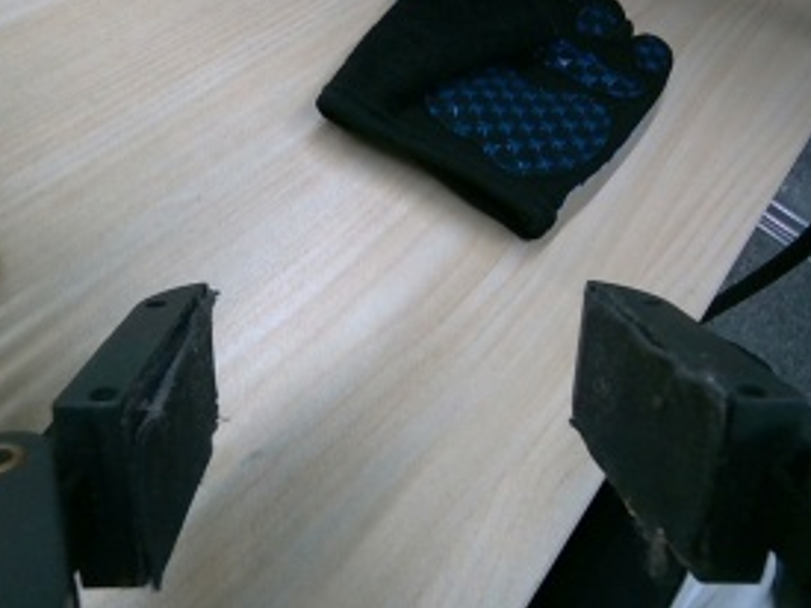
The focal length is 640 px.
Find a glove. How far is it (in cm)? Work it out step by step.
Position in the image: (502, 78)
Opposite edges: (390, 8), (616, 148)
Size in pixels = √((616 - 390)² + (148 - 8)²) = 266 px
True size ≈ 7.8 cm
Distance = focal length × true size / size in pixels = 640 × 7.8 / 266 = 18.8 cm
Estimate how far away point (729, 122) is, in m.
0.213
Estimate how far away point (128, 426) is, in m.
0.068
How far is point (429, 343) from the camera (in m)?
0.149
